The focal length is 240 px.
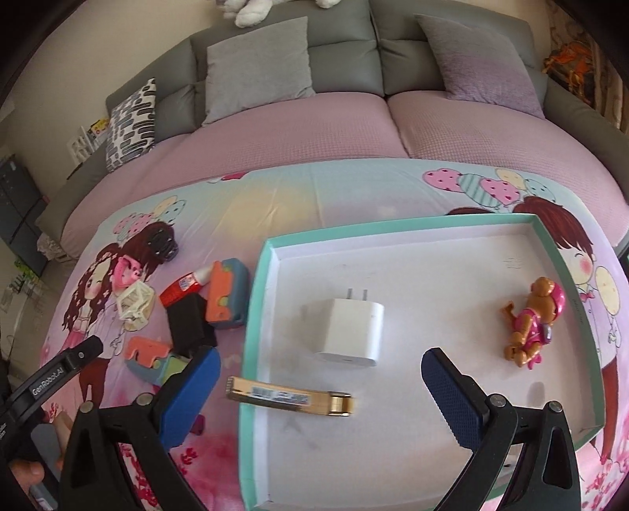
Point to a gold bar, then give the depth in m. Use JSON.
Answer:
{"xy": [291, 397], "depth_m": 0.132}

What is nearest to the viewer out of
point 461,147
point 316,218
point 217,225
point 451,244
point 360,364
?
point 360,364

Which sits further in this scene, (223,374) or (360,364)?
(223,374)

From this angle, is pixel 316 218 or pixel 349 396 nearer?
pixel 349 396

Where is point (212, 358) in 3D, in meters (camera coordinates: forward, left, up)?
(0.100, 0.049, -0.037)

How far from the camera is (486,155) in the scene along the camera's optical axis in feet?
1.050

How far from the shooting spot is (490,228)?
196mm

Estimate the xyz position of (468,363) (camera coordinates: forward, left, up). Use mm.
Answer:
(148, -112, -64)

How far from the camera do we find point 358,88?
25.24 inches

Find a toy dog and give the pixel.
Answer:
(534, 326)

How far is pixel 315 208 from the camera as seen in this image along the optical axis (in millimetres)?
272

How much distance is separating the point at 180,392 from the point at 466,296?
20.7 cm

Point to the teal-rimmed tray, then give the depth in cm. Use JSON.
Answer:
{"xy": [253, 315], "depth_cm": 18.0}

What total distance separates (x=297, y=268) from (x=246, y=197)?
0.513 ft

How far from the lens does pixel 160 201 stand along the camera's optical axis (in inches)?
15.11

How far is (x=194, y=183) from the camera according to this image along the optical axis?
412mm

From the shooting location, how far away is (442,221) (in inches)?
7.76

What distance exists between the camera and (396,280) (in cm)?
19.9

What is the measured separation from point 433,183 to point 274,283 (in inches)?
8.92

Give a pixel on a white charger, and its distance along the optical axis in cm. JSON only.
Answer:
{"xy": [349, 330], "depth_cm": 15.7}

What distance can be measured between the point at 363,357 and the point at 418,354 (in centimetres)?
4.9
